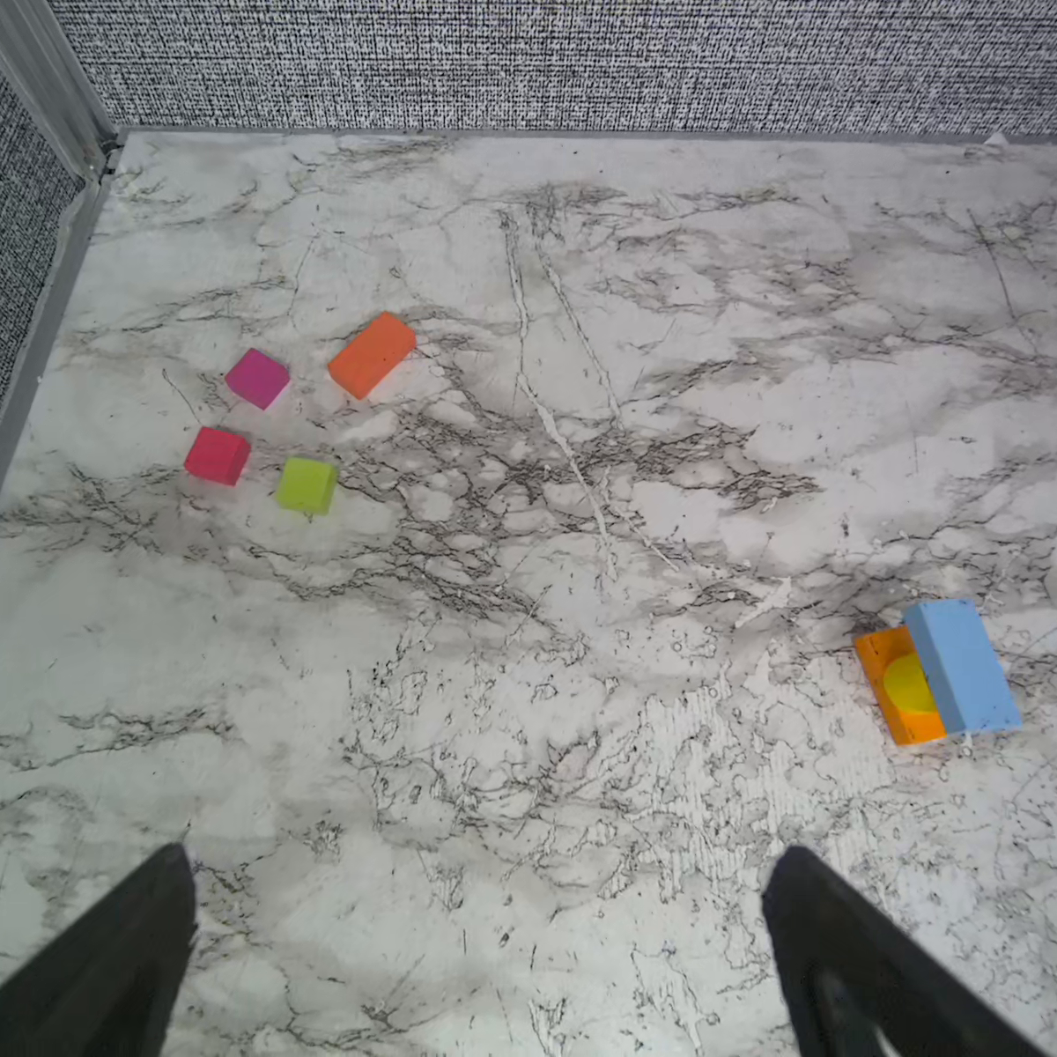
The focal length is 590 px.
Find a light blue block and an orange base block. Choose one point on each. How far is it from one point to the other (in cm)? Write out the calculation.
Light blue block: pixel (949, 636), depth ≈ 29.5 cm
Orange base block: pixel (914, 728), depth ≈ 32.3 cm
Difference across the image ≈ 5.1 cm
Depth difference = 32.3 − 29.5 = 2.8 cm
Straight-line distance = √(difference across the image² + depth difference²) = √(5.1² + 2.8²) = 5.8 cm
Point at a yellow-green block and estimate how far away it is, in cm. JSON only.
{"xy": [309, 478], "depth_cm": 38.0}
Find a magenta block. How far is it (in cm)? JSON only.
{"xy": [256, 380], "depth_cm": 41.0}
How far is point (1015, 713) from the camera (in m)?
0.28
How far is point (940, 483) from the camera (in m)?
0.39
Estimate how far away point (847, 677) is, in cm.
34.7
